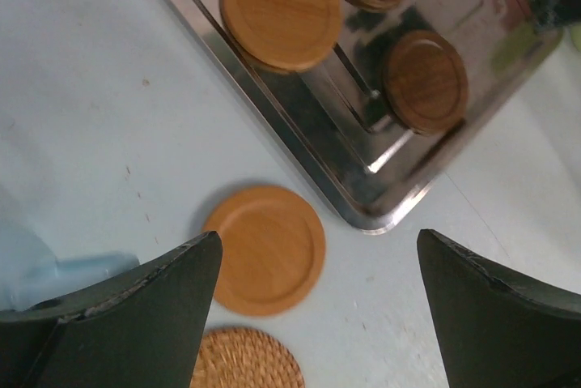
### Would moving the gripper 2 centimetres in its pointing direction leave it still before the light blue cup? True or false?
false

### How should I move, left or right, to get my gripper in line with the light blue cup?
left

